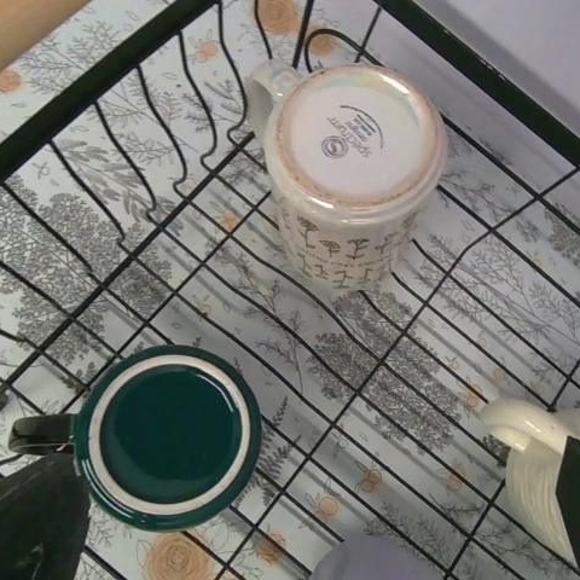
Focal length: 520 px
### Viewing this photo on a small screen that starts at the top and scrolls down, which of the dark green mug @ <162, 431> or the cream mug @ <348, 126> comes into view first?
The cream mug.

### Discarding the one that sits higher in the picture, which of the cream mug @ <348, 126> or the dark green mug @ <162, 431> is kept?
The dark green mug.

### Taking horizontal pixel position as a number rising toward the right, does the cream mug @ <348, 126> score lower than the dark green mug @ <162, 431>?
No.

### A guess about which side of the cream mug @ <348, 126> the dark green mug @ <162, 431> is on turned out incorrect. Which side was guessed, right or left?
Right.

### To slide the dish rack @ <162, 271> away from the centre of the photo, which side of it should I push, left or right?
Right.

